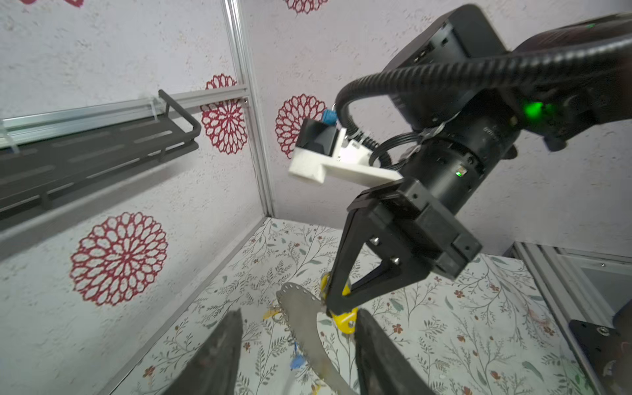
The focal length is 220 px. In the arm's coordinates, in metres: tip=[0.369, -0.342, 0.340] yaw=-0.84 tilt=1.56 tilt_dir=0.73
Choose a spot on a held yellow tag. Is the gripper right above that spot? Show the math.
Held yellow tag: pixel (345, 321)
Where the gripper would land: below the image
Offset right in the image ≈ 0.031 m
Offset up in the image ≈ 0.057 m
Image right, in the arm's axes = (cos(yaw), sin(yaw)) = (cos(-0.84), sin(-0.84)) = (0.667, -0.745)
Image up, in the arm's axes = (-sin(yaw), cos(yaw)) = (0.745, 0.667)
Move = offset right * image right + offset up * image up = 0.031 * (0.667, -0.745) + 0.057 * (0.745, 0.667) = (0.063, 0.015) m
Target = tip + move = (0.369, -0.342) + (0.063, 0.015) = (0.432, -0.327) m
Distance to move = sqrt(0.063^2 + 0.015^2) = 0.065 m
Lined up (within 0.02 m)? 0.065 >= 0.02, so no
